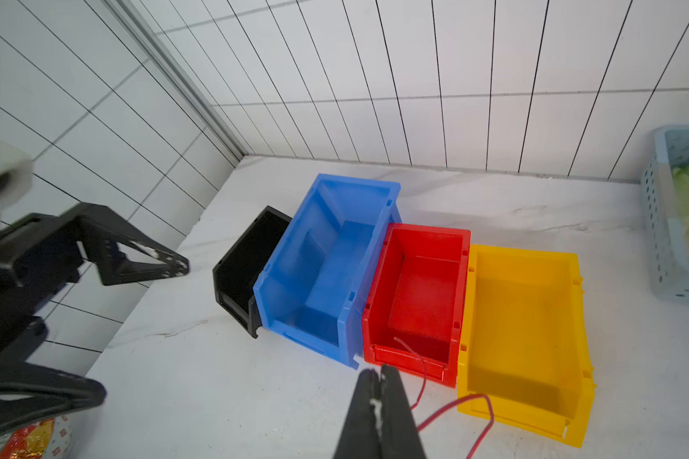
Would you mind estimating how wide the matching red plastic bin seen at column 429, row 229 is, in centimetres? Looks like 12.2 centimetres.
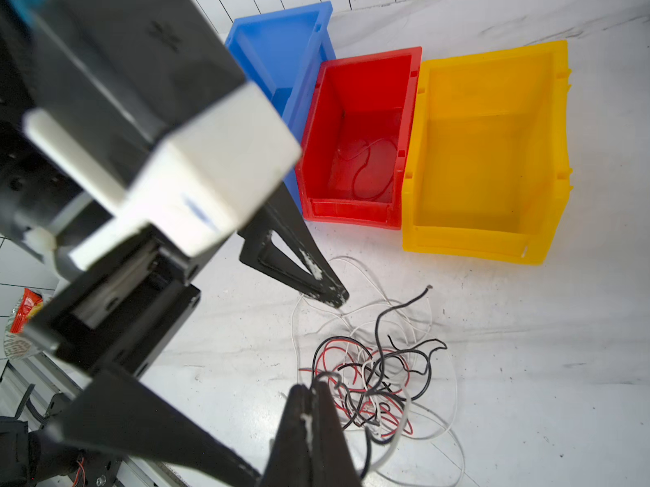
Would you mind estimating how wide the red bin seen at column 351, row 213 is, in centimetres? Looks like 12.0 centimetres.
